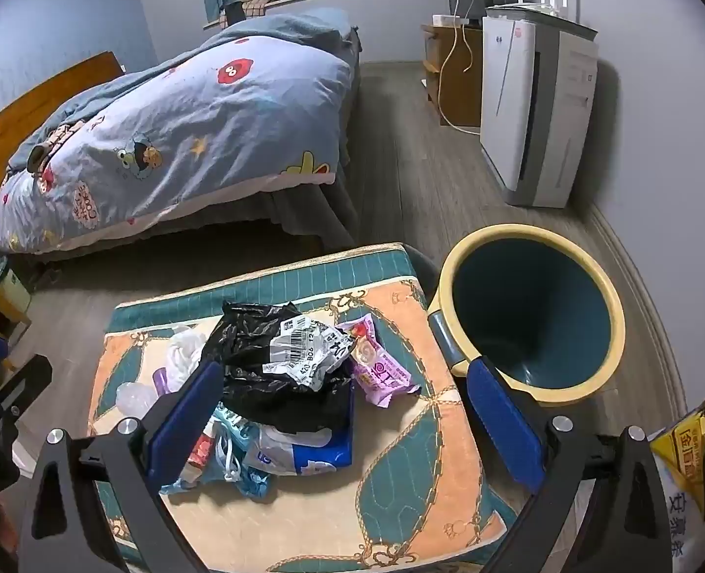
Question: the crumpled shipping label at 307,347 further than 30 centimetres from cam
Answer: no

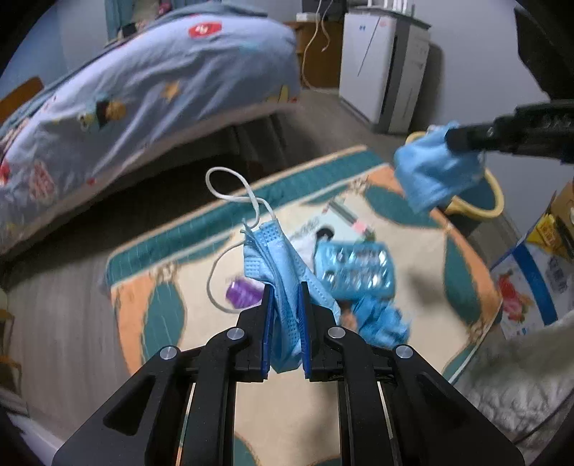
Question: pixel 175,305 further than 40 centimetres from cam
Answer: no

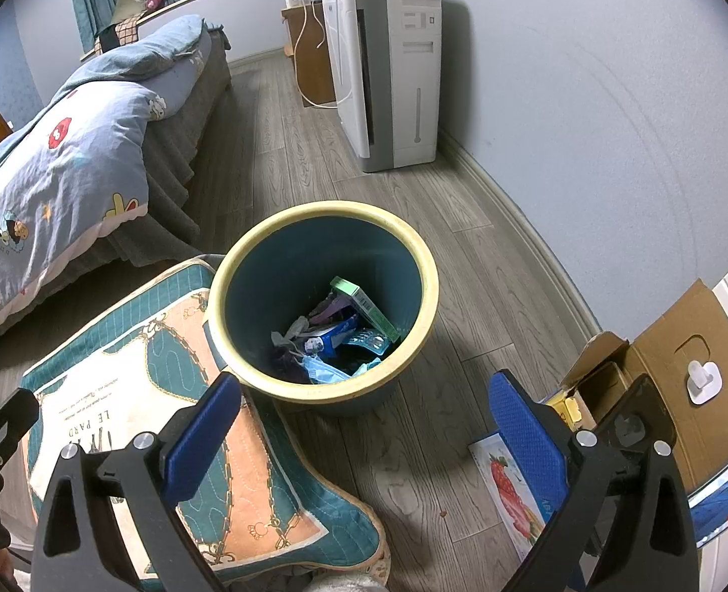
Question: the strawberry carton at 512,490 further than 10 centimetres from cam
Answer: yes

